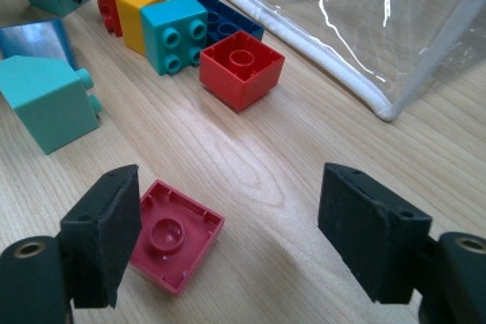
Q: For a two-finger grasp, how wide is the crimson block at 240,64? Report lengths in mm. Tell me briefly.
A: The crimson block at 240,64 is roughly 38 millimetres across.
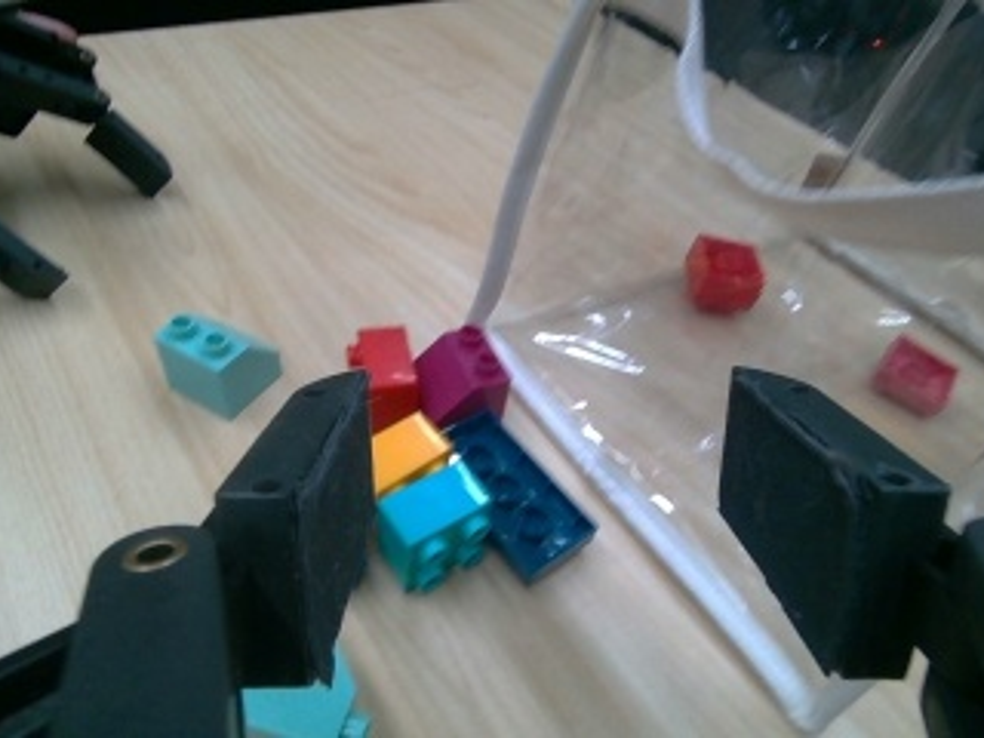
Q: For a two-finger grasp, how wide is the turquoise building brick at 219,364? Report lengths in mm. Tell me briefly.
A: The turquoise building brick at 219,364 is roughly 44 millimetres across.
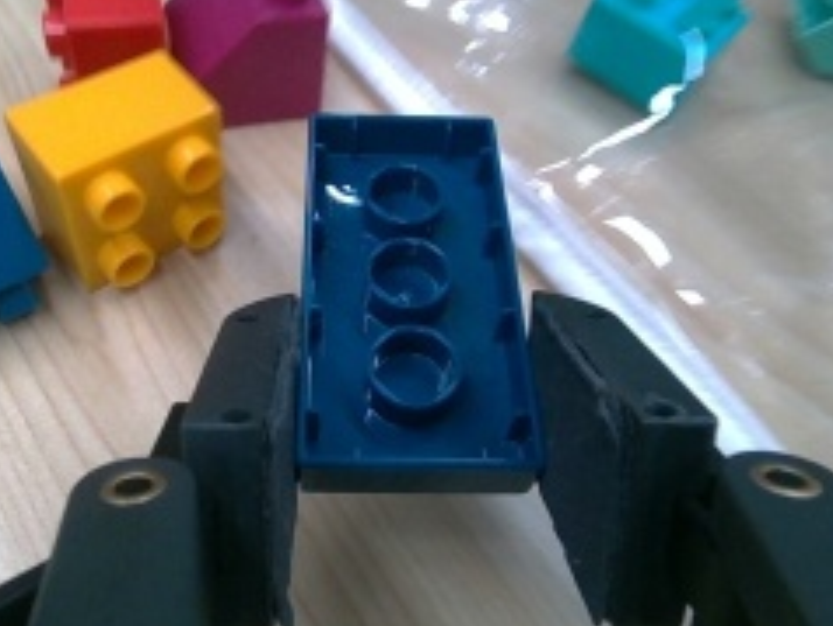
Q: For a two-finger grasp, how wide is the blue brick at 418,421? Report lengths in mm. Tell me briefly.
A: The blue brick at 418,421 is roughly 27 millimetres across.
